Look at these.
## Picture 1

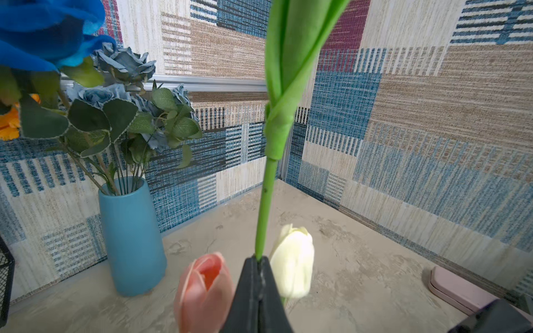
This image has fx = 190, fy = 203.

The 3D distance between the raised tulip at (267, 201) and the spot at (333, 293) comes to 17.8 inches.
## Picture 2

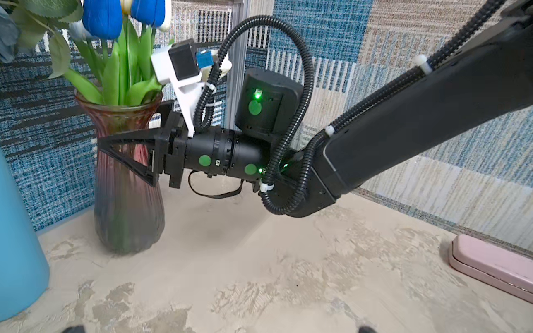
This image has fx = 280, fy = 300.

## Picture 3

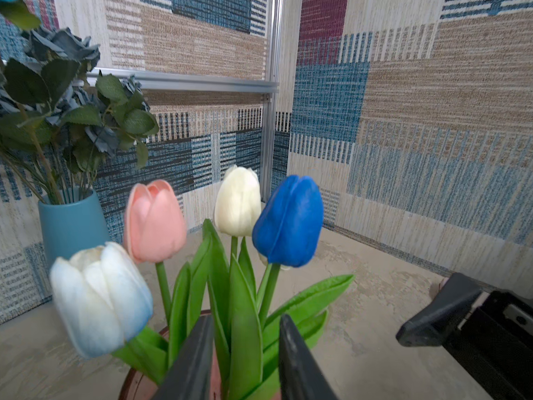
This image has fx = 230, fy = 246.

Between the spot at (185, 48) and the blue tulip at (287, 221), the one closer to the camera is the blue tulip at (287, 221).
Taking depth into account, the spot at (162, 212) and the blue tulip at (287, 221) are 2.4 inches apart.
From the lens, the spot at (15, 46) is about 12.2 inches away.
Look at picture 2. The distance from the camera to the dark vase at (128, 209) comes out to 13.6 inches.
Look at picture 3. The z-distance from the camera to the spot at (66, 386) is 11.9 inches.
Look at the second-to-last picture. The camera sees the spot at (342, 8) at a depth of 24.6 inches.
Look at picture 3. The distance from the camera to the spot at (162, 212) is 4.4 inches.
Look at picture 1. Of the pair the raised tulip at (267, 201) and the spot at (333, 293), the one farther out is the spot at (333, 293).
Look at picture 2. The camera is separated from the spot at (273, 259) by 17.5 inches.
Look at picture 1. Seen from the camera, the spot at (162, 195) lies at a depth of 20.8 inches.
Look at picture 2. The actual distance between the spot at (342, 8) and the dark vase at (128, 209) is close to 22.1 inches.
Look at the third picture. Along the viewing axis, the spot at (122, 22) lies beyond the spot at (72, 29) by 2.1 inches.
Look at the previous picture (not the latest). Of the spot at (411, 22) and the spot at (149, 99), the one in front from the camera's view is the spot at (149, 99).
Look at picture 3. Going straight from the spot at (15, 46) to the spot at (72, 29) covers 3.4 inches.
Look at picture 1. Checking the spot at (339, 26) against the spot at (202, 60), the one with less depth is the spot at (202, 60).
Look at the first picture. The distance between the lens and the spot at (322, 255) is 19.7 inches.
